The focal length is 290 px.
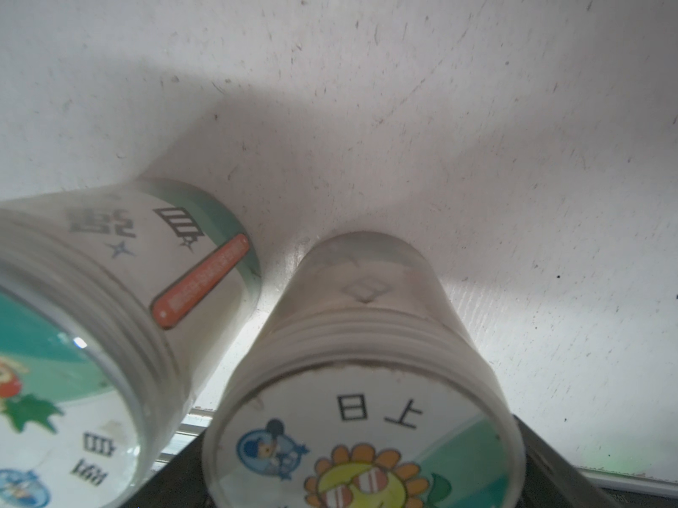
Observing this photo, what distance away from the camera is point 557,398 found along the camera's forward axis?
0.16 metres

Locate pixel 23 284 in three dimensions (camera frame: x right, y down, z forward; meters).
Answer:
(-0.066, 0.006, 0.062)

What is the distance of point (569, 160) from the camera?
122 millimetres

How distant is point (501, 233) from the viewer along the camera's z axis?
0.438 feet

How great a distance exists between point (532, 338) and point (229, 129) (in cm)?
18.0

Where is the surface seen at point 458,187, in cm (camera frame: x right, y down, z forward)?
(5.4, -2.8, 12.8)

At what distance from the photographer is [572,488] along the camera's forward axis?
0.190 feet

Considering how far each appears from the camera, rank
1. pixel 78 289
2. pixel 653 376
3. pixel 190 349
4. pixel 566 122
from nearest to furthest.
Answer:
pixel 78 289, pixel 190 349, pixel 566 122, pixel 653 376

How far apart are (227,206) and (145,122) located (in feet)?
0.15

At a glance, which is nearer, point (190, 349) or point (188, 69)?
point (190, 349)

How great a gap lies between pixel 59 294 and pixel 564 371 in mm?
219

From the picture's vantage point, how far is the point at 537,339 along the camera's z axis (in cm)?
15.1

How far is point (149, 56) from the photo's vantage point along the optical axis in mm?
118

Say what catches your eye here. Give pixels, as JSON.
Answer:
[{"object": "seed container", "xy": [362, 374]}]

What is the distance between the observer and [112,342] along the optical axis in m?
0.07

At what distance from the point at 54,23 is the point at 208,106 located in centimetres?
6.0

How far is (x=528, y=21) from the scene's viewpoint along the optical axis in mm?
108
